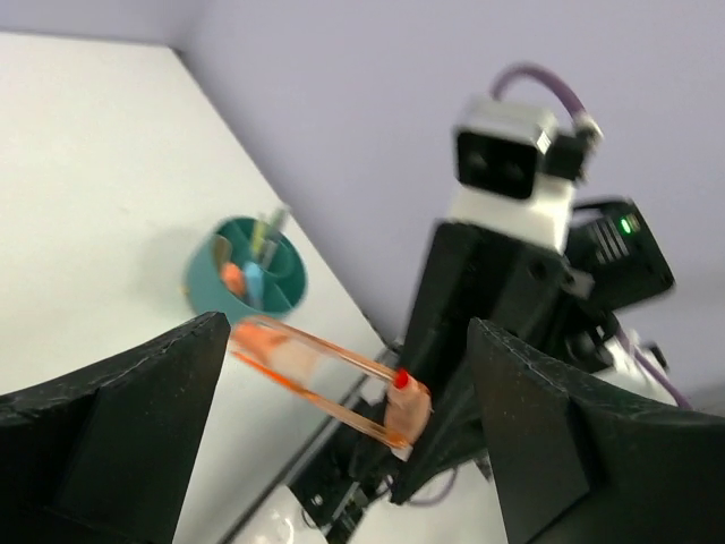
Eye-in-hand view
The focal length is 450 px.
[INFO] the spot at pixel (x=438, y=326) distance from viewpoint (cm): 21.0
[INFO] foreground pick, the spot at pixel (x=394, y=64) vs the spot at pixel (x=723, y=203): spot at pixel (x=723, y=203)
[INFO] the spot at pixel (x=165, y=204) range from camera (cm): 64.5
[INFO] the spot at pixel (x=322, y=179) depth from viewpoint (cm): 83.1
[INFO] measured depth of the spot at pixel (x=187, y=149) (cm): 73.0
